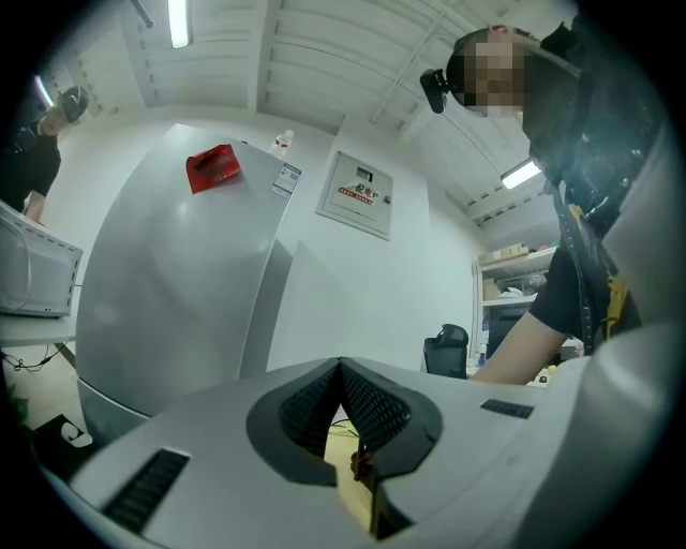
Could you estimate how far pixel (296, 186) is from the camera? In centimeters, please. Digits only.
47.6
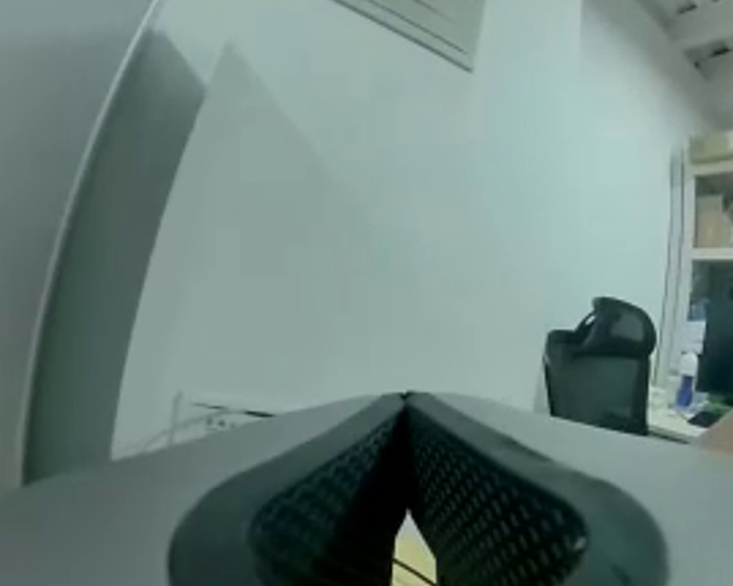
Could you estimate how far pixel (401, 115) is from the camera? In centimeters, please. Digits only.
76.9
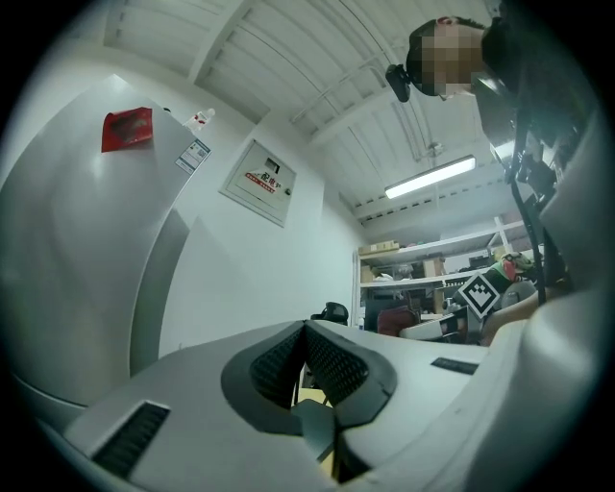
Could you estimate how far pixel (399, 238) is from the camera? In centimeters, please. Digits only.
272.3
